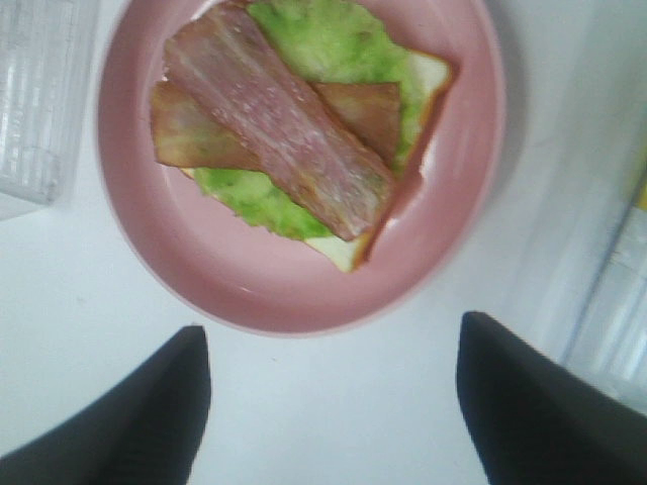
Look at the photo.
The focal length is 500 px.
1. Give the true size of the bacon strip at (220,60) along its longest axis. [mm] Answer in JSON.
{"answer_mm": 130}
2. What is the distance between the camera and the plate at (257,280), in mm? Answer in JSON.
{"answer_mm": 281}
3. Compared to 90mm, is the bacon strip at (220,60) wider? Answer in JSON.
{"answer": false}
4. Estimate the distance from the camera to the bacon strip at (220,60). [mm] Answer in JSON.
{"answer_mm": 239}
